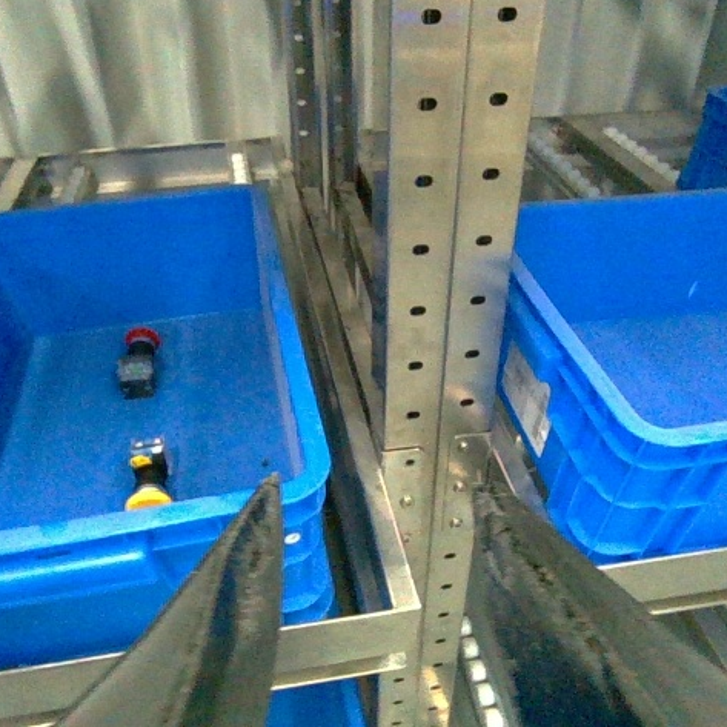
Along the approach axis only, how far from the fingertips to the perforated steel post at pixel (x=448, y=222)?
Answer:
around 32 centimeters
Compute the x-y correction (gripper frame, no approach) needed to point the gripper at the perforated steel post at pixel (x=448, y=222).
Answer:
right: 7 centimeters, then down: 5 centimeters
